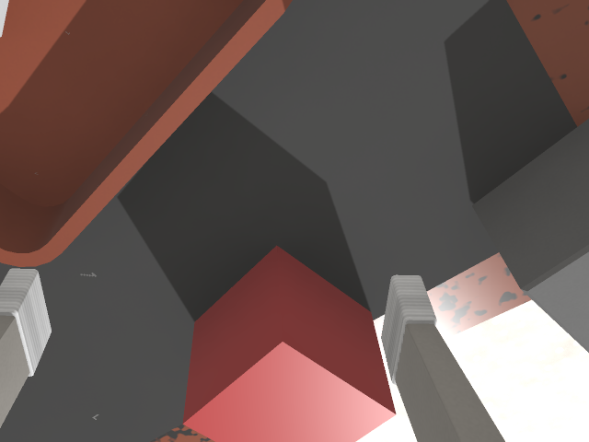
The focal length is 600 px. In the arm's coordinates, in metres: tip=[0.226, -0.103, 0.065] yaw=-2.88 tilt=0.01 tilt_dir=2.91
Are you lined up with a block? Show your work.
Block: pixel (569, 235)
Where the gripper would land: (224, 178)
Error right in the image ≈ 0.102 m
Error up in the image ≈ 0.005 m (measured in the arm's xy plane; from this camera angle, the point appears below the landing spot)
Image right, in the arm's axes = (cos(yaw), sin(yaw)) = (cos(-2.88), sin(-2.88)) = (-0.966, -0.259)
Image up, in the arm's axes = (-sin(yaw), cos(yaw)) = (0.259, -0.966)
Move = error right * image right + error up * image up = 0.102 * (-0.966, -0.259) + 0.005 * (0.259, -0.966) = (-0.097, -0.031) m
Target = tip + move = (0.226, -0.103) + (-0.097, -0.031) = (0.129, -0.134) m
Distance to move = sqrt((-0.097)^2 + (-0.031)^2) = 0.102 m
Lined up (within 0.02 m)? 0.102 >= 0.02, so no
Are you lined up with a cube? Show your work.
Cube: pixel (286, 361)
Where the gripper would land: (224, 178)
Error right in the image ≈ 0.021 m
Error up in the image ≈ -0.037 m
Image right, in the arm's axes = (cos(yaw), sin(yaw)) = (cos(-2.88), sin(-2.88)) = (-0.966, -0.259)
Image up, in the arm's axes = (-sin(yaw), cos(yaw)) = (0.259, -0.966)
Move = error right * image right + error up * image up = 0.021 * (-0.966, -0.259) + (-0.037) * (0.259, -0.966) = (-0.030, 0.030) m
Target = tip + move = (0.226, -0.103) + (-0.030, 0.030) = (0.196, -0.073) m
Distance to move = sqrt((-0.030)^2 + 0.030^2) = 0.042 m
Lined up (within 0.02 m)? 0.042 >= 0.02, so no
